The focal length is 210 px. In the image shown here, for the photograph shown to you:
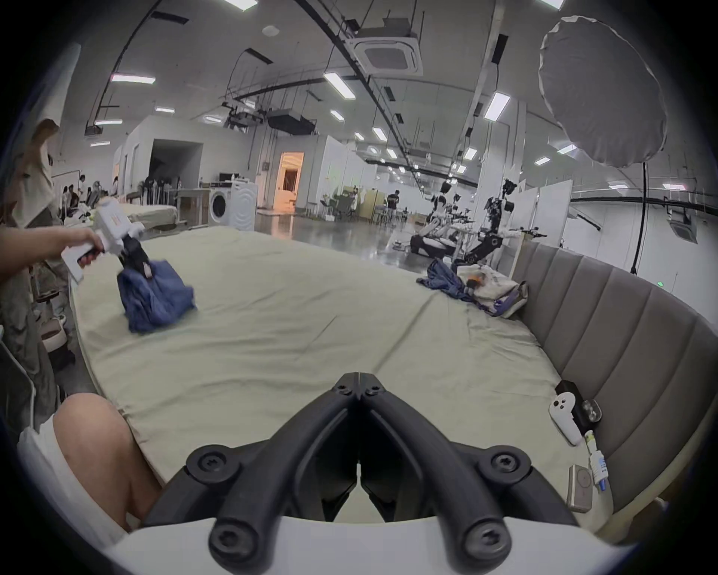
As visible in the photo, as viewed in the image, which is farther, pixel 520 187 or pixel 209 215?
pixel 520 187

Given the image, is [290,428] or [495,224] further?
[495,224]

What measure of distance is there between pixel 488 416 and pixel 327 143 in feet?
25.502

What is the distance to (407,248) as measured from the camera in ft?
14.398

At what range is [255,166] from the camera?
20.694 feet

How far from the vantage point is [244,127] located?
5.568 meters

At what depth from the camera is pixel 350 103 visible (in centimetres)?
524.5

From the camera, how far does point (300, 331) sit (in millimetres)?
445

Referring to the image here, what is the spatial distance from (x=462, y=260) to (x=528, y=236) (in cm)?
170.7

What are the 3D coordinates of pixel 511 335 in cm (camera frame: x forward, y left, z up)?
(58.9, -51.6, -16.3)

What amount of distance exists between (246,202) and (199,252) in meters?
2.554

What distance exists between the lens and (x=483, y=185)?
485.9 cm

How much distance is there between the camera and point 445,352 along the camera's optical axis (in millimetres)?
469

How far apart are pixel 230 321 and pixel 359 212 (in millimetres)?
7120

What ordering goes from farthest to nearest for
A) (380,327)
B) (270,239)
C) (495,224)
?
(495,224)
(270,239)
(380,327)

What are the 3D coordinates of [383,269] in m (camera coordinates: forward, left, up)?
(1.029, -0.118, 0.088)

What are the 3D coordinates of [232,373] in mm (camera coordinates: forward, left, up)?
(291, 207, -140)

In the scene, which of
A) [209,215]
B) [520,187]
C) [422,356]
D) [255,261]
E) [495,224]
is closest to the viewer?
[422,356]

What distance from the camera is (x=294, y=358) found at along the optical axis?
1.193 feet

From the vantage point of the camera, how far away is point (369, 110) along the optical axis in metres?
5.488

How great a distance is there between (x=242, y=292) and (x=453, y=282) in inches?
33.29

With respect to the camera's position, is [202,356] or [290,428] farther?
[202,356]

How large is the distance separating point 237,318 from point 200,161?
7.640m
